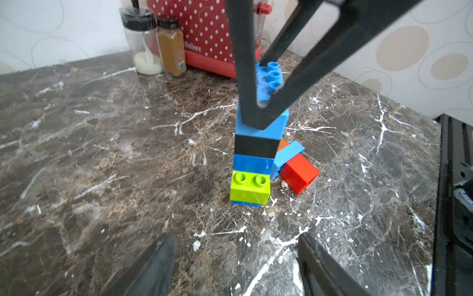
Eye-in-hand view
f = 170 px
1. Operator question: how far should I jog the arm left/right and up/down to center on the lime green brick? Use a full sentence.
The in-plane displacement between the gripper axis and the lime green brick amounts to 13 mm to the right and 2 mm up.
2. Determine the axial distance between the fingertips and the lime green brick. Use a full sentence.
Along where the gripper points, the separation between its tips and the lime green brick is 41 mm.
